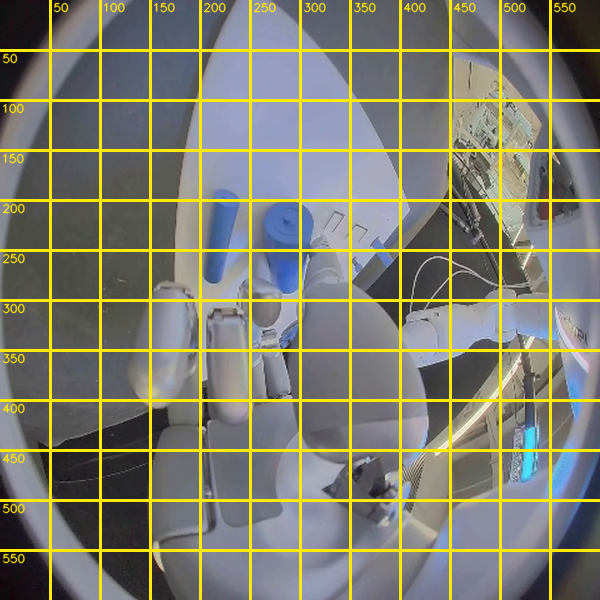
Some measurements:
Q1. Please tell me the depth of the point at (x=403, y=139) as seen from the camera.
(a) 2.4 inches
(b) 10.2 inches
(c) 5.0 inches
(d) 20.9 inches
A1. c

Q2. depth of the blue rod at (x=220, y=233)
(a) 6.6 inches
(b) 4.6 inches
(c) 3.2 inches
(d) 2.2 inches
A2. c

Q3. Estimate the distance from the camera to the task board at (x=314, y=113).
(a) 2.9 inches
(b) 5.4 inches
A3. a

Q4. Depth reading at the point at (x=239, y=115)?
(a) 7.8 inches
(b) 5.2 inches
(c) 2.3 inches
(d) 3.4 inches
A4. c

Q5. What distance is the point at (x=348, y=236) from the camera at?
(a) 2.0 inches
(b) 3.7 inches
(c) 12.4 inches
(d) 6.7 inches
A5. d

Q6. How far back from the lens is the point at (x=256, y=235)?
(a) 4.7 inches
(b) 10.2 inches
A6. a

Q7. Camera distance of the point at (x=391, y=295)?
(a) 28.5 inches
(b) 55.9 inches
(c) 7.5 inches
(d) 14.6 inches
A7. a

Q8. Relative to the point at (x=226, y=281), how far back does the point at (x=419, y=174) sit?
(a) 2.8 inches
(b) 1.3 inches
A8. a

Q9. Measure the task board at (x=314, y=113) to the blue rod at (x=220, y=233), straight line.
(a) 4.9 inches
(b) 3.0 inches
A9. b

